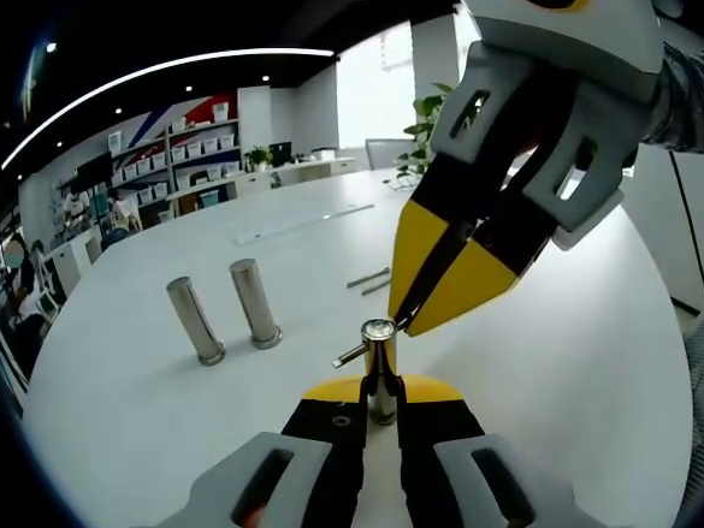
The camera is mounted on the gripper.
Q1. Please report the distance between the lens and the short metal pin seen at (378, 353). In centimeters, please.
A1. I'd estimate 9.5 cm.

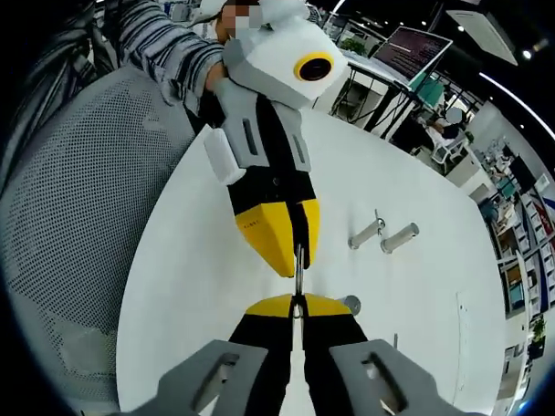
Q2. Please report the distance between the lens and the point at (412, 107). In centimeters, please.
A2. I'd estimate 137.8 cm.

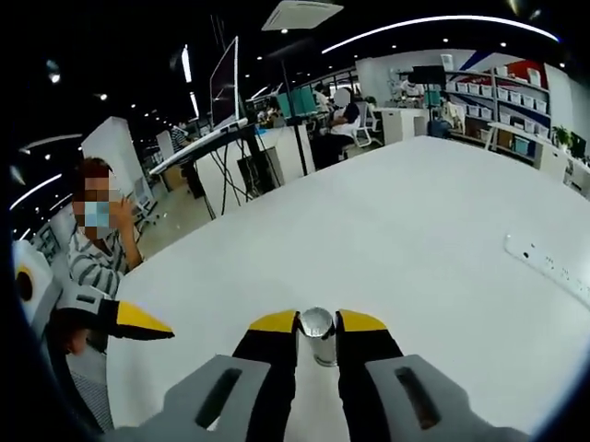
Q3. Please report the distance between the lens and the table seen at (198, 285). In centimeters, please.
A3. I'd estimate 22.6 cm.

